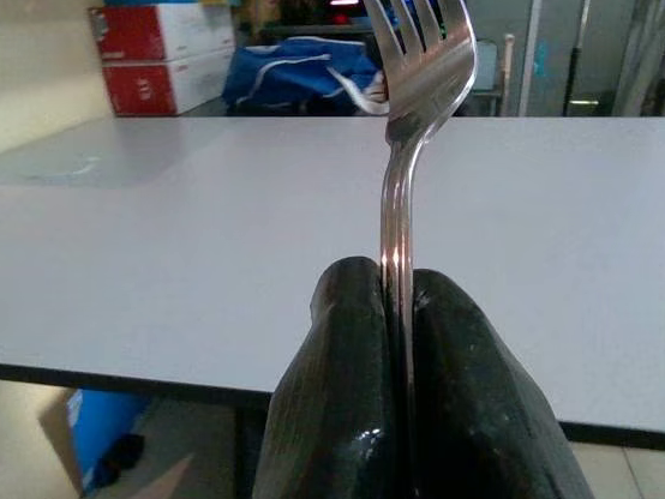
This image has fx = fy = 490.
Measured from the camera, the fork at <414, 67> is 4.4 inches away.
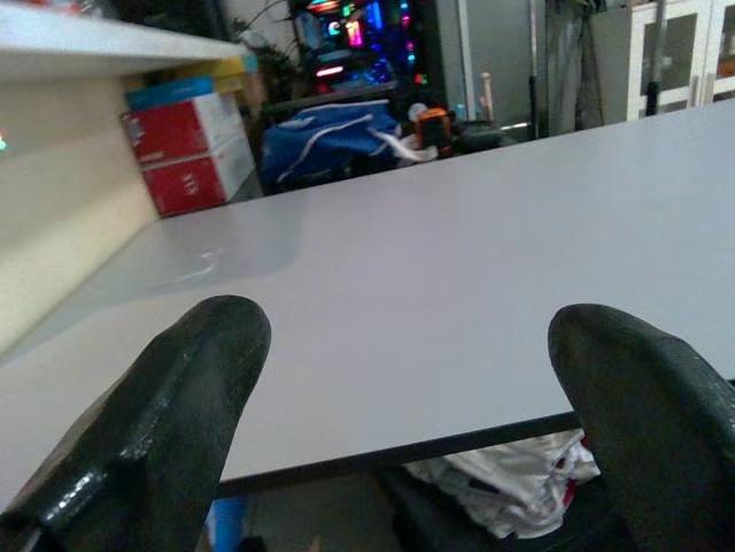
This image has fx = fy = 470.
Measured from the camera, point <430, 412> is 11.2 inches away.
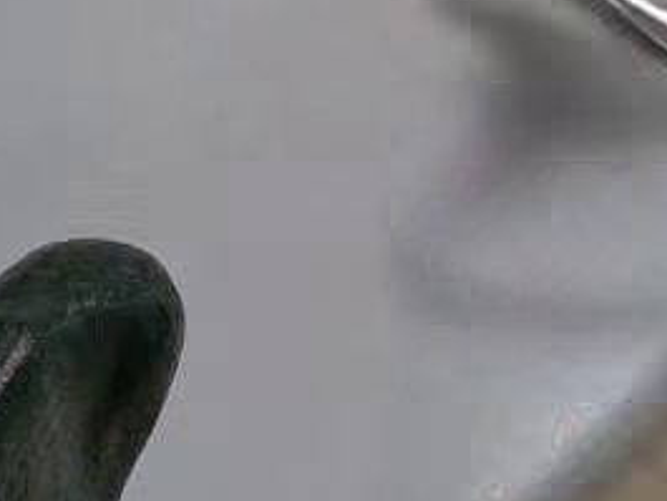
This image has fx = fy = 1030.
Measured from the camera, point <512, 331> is 8.3 inches away.
